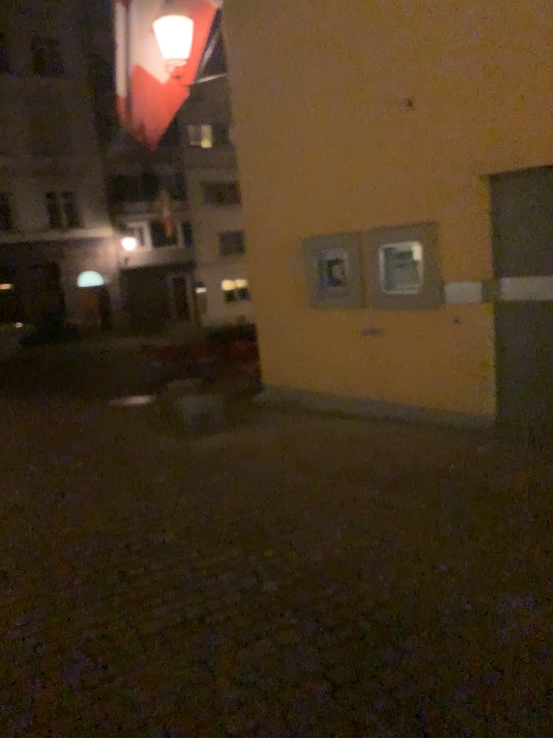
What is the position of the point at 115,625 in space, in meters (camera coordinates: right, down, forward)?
(-0.71, 1.17, 2.76)

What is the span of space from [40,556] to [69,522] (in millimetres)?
499

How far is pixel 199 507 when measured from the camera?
4.13 meters

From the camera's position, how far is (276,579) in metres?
3.06

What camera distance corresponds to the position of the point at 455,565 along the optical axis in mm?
3064

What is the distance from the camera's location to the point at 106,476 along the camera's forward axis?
16.4 ft

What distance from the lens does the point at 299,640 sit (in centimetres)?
254

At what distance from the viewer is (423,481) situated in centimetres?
427

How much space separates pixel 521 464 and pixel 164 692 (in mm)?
2948

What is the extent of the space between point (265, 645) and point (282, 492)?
179 centimetres

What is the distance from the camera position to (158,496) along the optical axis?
4.42 metres

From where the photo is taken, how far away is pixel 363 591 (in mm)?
2893

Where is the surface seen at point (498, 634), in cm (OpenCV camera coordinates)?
(89, 108, 247)

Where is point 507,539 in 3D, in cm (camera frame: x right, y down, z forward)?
(122, 94, 328)

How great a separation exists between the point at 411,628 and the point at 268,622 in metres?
0.61

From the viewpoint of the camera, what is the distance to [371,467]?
15.3 feet
